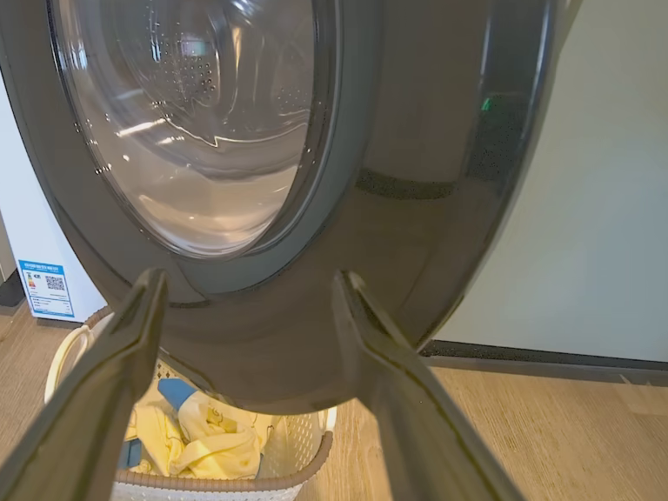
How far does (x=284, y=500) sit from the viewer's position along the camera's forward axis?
1.494ft

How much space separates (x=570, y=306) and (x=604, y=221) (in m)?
0.146

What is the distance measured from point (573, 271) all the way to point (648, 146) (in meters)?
0.181

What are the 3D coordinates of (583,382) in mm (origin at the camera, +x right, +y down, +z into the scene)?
(415, 221, 818)

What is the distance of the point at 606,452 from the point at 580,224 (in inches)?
14.47

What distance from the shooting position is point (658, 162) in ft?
1.746

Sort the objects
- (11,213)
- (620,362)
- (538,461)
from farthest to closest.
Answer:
1. (620,362)
2. (538,461)
3. (11,213)

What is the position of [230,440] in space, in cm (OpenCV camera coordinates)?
(-10.2, 19.0, 42.8)

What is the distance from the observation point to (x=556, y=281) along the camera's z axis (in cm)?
63.5

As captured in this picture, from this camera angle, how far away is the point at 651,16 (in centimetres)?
43.0

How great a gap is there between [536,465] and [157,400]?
0.527 metres

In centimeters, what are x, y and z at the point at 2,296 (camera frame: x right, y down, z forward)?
(-54.1, 8.0, 62.1)

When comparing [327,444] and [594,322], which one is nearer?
[327,444]

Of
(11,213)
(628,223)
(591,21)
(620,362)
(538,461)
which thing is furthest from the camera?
(620,362)

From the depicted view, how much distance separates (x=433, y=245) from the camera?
123 mm

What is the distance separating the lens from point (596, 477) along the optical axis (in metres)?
0.676

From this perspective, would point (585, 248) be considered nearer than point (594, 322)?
Yes

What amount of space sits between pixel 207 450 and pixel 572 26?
1.766ft

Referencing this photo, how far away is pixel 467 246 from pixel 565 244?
1.775ft

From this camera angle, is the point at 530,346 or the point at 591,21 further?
the point at 530,346

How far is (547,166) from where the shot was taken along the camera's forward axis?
522 mm

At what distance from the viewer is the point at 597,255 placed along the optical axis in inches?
24.12

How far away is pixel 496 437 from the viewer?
69.0 cm
